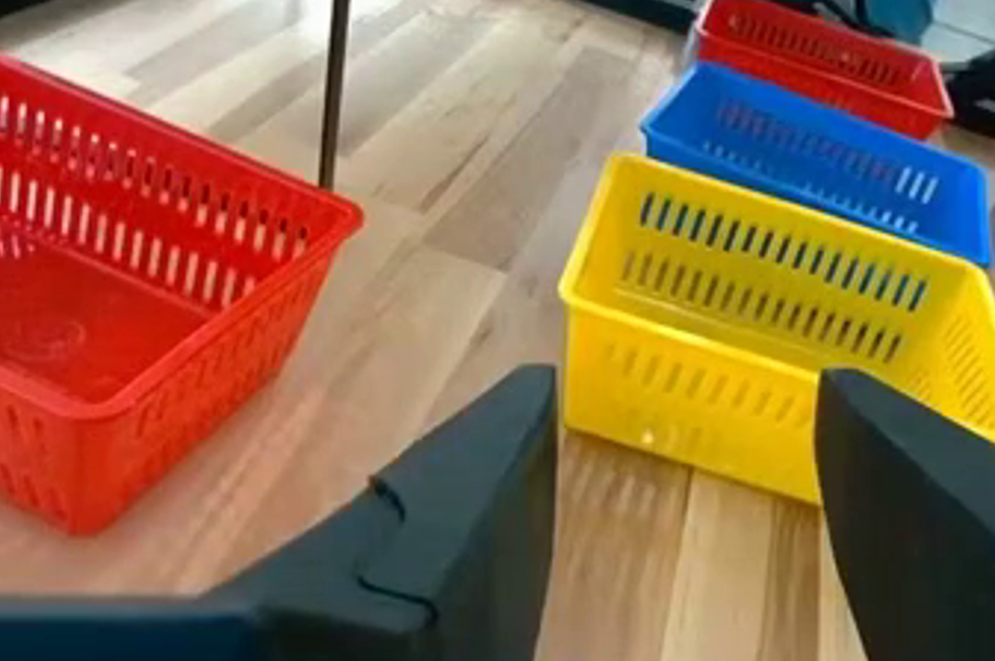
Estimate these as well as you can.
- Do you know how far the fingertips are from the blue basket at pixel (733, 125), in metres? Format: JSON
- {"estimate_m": 0.40}
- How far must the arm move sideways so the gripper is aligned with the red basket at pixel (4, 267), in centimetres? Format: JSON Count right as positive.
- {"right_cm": -21}
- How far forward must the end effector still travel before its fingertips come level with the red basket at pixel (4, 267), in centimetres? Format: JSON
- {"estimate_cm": 19}
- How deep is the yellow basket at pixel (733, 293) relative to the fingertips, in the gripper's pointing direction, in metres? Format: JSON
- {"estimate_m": 0.27}
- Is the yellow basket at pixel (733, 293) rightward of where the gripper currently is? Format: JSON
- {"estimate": true}
